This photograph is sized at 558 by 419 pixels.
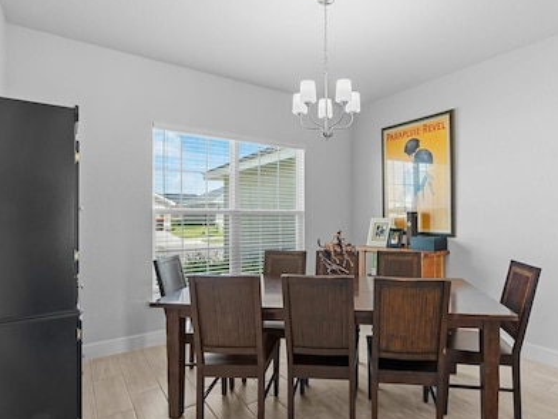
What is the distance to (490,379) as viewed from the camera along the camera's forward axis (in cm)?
189

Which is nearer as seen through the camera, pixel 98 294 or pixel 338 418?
pixel 338 418

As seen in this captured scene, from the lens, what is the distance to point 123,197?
375cm

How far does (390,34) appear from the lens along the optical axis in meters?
3.14

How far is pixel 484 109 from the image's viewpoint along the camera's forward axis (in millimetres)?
3555

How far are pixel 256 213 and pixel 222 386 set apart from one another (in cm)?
219

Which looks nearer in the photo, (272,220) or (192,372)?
(192,372)

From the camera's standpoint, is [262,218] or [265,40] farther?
[262,218]

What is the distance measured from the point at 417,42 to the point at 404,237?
6.40 ft

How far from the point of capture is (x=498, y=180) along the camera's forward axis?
11.2 feet

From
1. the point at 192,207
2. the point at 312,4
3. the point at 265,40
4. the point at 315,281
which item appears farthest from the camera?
the point at 192,207

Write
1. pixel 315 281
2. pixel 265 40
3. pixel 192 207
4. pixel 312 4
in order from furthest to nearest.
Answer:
pixel 192 207 > pixel 265 40 > pixel 312 4 > pixel 315 281

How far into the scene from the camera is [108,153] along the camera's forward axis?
3708 millimetres

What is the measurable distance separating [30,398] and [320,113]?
2418 mm

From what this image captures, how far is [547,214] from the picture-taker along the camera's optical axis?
9.88ft

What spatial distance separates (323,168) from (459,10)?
251 cm

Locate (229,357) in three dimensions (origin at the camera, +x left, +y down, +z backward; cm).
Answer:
(28, 89, -228)

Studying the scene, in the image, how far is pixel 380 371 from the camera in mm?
1982

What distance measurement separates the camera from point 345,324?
2.01 m

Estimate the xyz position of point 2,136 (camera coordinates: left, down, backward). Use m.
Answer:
(1.23, -0.32, -1.94)

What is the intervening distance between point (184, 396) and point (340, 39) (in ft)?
9.69

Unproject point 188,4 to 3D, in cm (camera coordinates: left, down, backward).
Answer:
(61, -142, -290)

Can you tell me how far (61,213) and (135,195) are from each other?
1.78 metres
